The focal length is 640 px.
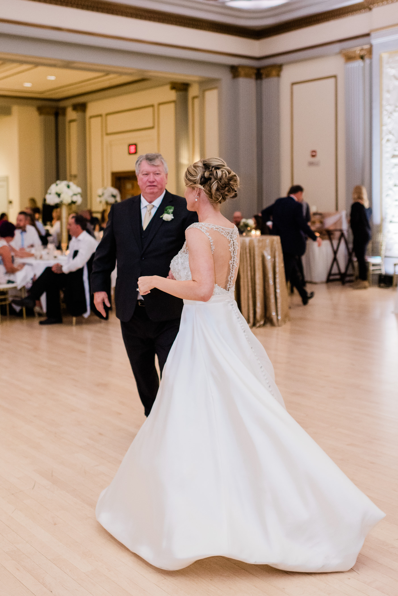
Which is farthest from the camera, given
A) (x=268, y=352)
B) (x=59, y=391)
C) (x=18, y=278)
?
(x=18, y=278)

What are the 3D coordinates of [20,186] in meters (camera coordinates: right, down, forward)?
(-4.43, -2.76, 15.86)

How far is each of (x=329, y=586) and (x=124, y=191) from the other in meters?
13.4

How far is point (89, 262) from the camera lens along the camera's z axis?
721 cm

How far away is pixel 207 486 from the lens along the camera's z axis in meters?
2.15

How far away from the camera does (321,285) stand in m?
10.3

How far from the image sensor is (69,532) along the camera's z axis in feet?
8.21

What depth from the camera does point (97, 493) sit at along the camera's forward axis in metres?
2.86

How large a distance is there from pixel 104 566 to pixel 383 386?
2863 millimetres

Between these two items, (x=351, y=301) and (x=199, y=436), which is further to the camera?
(x=351, y=301)

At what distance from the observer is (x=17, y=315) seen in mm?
7996

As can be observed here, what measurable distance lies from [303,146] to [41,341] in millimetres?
7050

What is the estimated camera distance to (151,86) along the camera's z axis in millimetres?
13227

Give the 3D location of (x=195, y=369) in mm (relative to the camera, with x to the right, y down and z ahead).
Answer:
(-12, 260, 2318)

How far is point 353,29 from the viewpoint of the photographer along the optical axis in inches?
411

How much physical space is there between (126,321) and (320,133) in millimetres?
9035

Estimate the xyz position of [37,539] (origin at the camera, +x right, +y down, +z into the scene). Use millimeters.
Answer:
(-620, 927, 2453)

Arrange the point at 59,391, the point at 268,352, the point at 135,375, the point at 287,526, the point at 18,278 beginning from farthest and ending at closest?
the point at 18,278, the point at 268,352, the point at 59,391, the point at 135,375, the point at 287,526

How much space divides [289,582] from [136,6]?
938 cm

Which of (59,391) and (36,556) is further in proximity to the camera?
(59,391)

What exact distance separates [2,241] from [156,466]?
588 cm

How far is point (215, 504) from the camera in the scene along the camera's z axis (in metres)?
2.13

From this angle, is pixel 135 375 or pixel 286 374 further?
pixel 286 374
